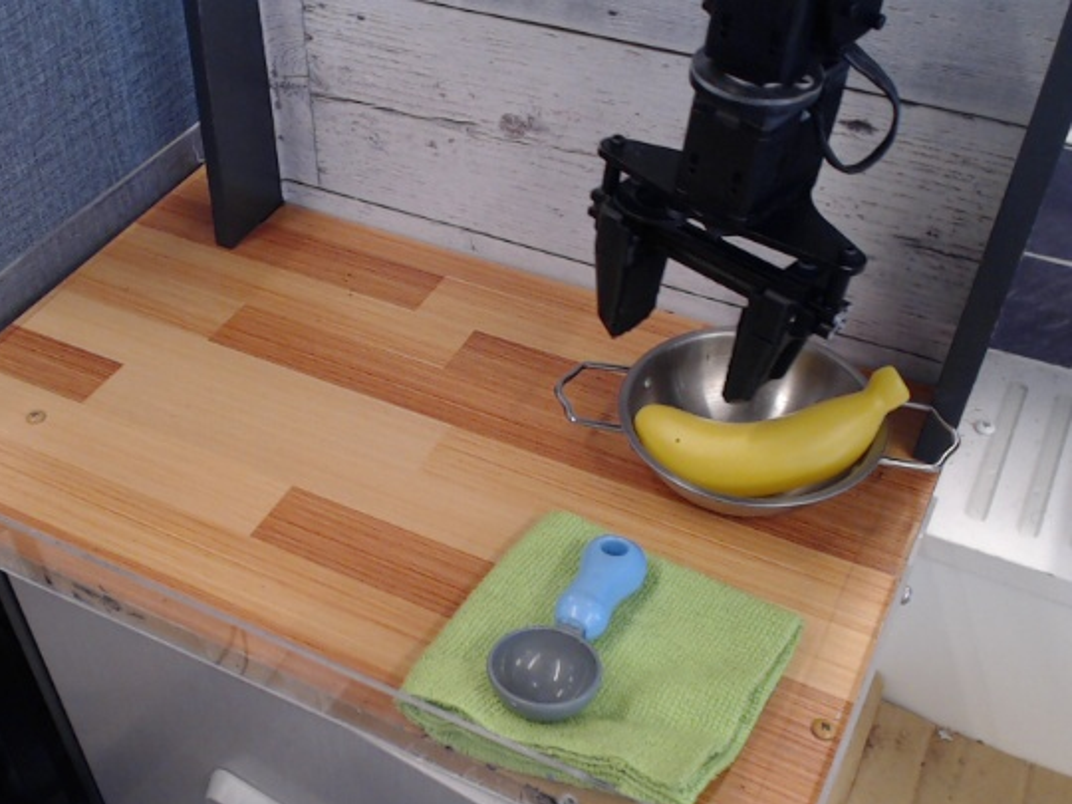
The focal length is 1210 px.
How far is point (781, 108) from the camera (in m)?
0.357
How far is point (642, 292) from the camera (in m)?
0.452
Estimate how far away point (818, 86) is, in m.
0.362
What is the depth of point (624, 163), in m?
0.415
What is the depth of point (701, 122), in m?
0.379
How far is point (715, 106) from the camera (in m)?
0.372
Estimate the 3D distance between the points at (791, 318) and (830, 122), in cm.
6.6
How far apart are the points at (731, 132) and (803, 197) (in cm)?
4.5
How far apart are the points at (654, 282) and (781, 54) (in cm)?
11.8
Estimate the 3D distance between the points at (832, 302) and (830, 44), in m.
0.081
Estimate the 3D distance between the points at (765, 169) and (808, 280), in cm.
3.8
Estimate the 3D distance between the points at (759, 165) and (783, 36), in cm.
4.1
